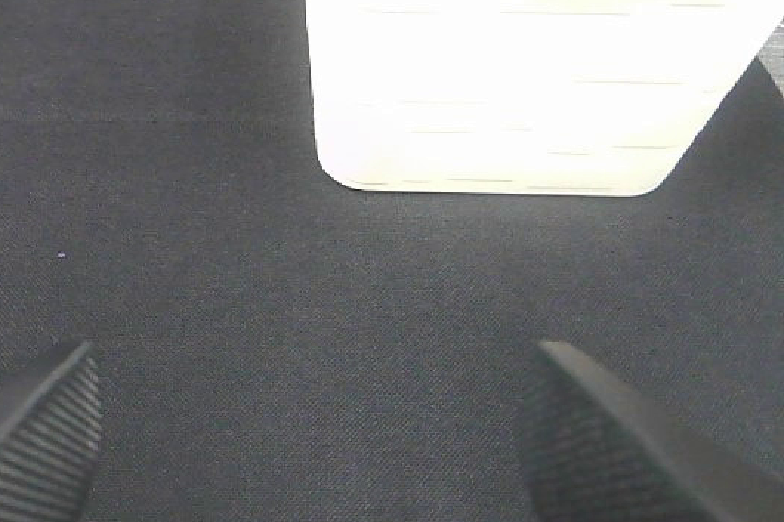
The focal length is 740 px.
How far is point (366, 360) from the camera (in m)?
0.38
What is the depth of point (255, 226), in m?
0.44
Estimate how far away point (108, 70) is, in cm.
52.1
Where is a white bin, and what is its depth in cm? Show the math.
Location: (533, 37)
Edge pixels: (308, 34), (769, 34)
Size in the image = 769 - 308 = 461 px
Real size ≈ 21.0 cm
Depth = focal length · real size / size in the image = 740 · 21.0 / 461 = 33.7 cm
